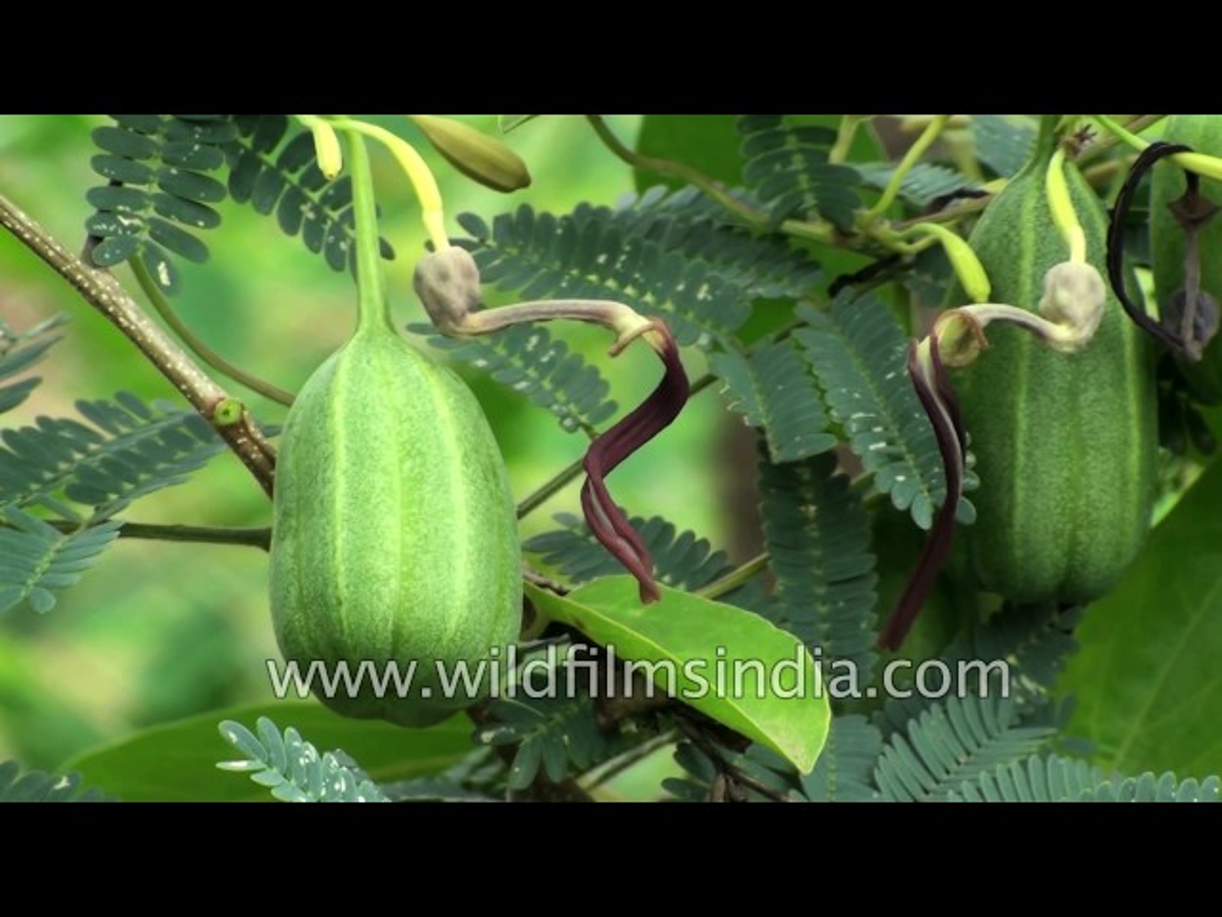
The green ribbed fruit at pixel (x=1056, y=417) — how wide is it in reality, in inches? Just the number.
0.8
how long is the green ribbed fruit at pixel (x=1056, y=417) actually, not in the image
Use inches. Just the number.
2.0
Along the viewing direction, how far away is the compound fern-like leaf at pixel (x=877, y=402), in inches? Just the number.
12.5
